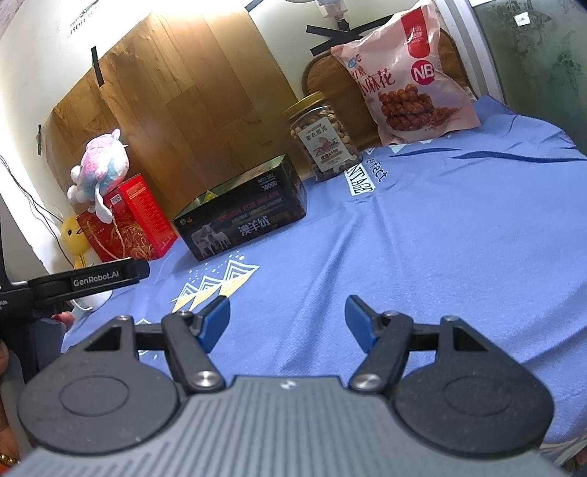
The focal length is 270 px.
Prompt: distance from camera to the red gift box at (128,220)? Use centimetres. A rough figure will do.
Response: 56 centimetres

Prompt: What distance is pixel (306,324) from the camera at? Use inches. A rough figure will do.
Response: 8 inches

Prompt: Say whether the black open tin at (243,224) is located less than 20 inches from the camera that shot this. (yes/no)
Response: Yes

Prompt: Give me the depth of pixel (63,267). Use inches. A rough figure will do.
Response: 29 inches

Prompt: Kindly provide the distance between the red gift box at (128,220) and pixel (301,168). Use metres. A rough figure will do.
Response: 0.42 metres

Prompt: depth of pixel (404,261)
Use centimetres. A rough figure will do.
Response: 22 centimetres

